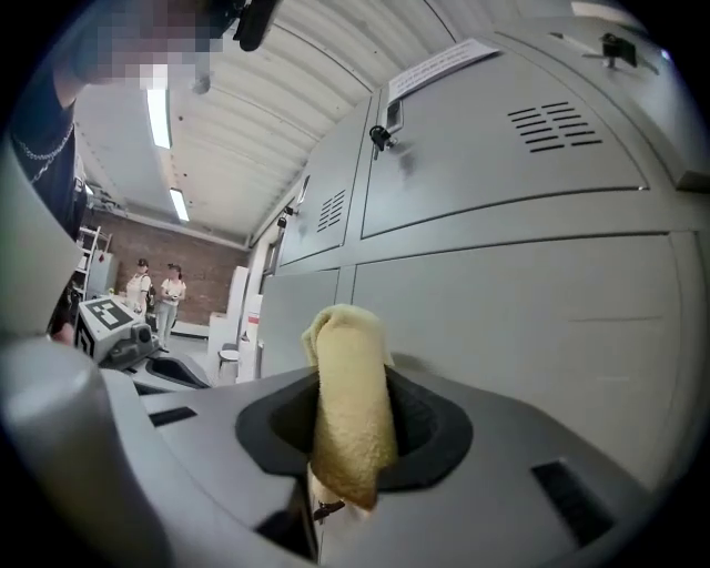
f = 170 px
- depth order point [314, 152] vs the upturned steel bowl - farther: Not in frame
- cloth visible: Yes
